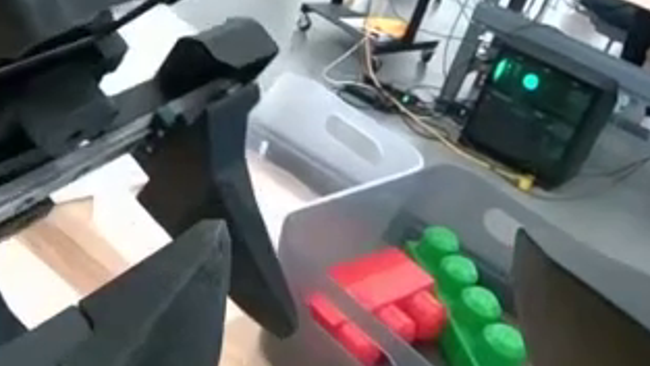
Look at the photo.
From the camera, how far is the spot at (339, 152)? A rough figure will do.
About 53 centimetres
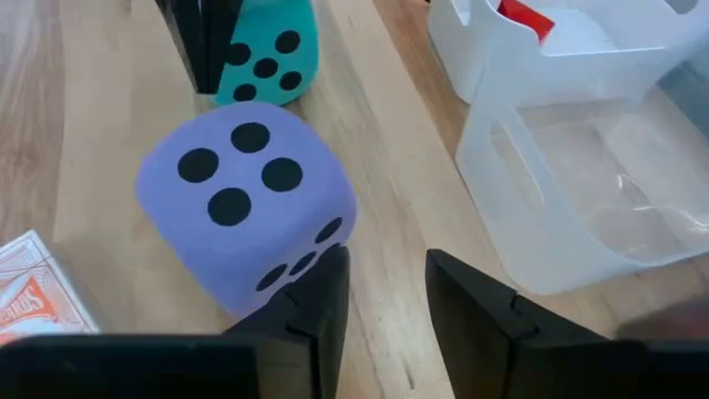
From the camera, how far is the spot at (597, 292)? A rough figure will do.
About 23 centimetres
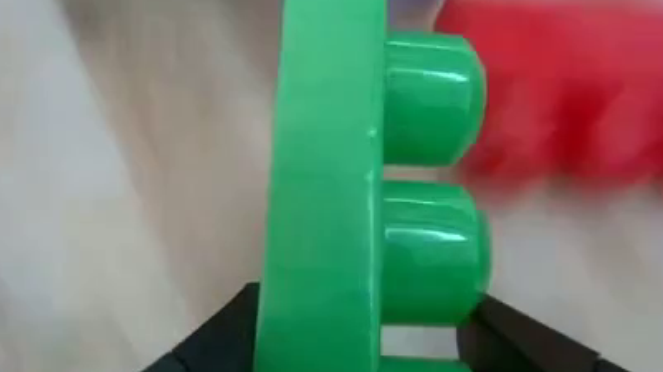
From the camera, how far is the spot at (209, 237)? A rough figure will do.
About 15 centimetres
